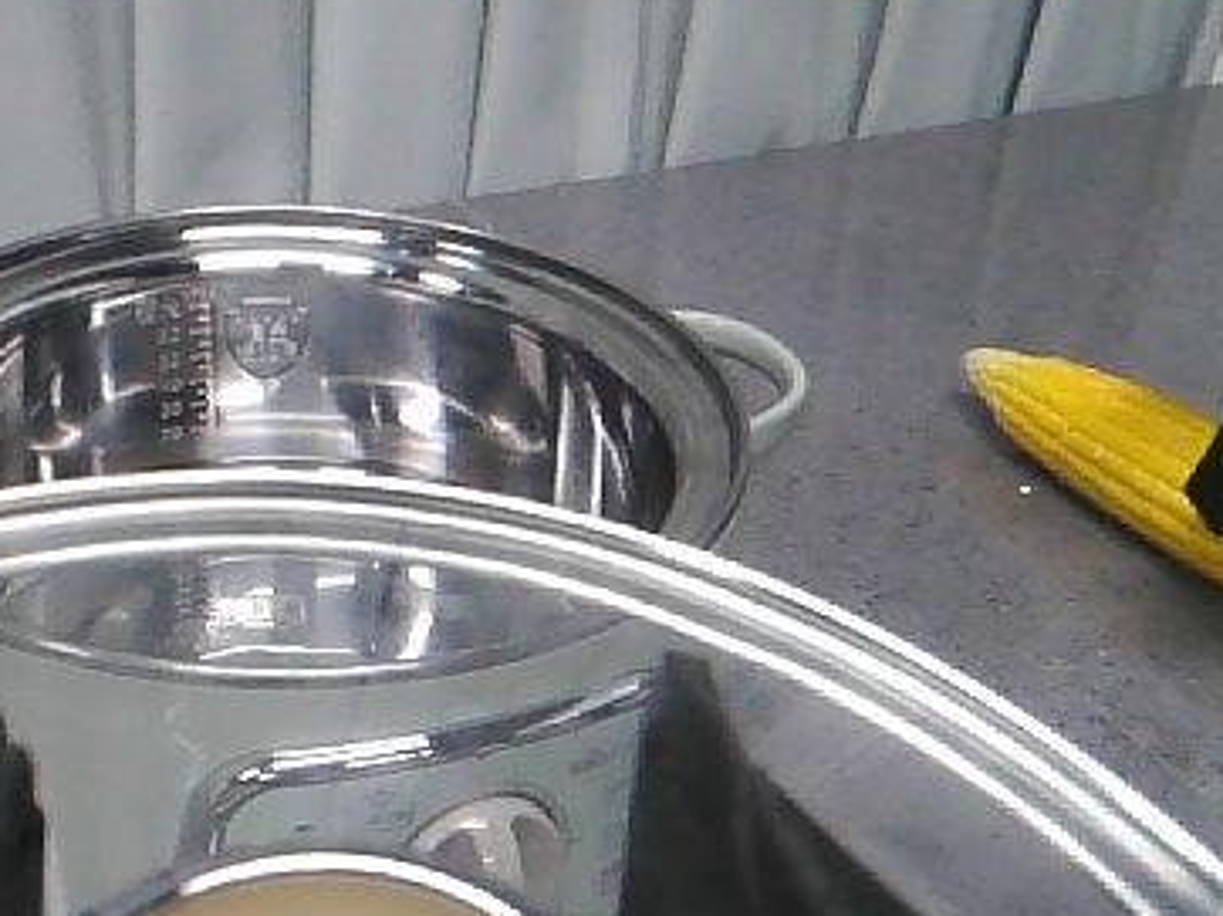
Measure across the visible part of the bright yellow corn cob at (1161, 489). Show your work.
Real size ≈ 4.9 cm
Opposite edges: (1139, 531), (1202, 415)
Size in pixels = √((1202 - 1139)² + (531 - 415)²) = 132 px
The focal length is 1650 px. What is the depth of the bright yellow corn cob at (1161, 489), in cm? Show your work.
Depth = focal length · real size / size in pixels = 1650 · 4.9 / 132 = 61.3 cm
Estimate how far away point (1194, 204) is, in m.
0.921
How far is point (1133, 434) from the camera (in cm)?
62.0
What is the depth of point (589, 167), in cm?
92.7
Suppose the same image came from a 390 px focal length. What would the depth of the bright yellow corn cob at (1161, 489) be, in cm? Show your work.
Depth = focal length · real size / size in pixels = 390 · 4.9 / 132 = 14.5 cm
